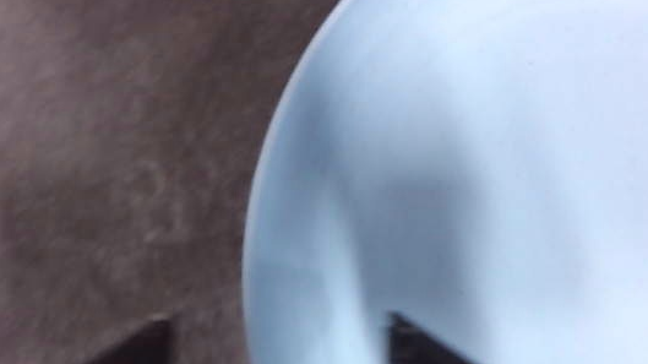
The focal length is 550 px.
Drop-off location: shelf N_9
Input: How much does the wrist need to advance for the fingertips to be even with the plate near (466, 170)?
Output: It's 1.4 inches.
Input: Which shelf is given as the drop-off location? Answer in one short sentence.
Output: The drop-off location is shelf N_9.
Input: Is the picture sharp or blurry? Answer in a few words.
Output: It is blurry.
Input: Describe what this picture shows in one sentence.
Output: A blurry close-up shows part of a pale, shiny object with a curved rim on a dark brown surface, with two dark tips at the bottom edge.
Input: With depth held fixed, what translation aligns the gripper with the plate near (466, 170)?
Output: Needs 2.0 inches to the right and 1.2 inches up to point at the plate near (466, 170).
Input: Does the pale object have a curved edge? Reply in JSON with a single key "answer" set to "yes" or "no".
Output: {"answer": "yes"}
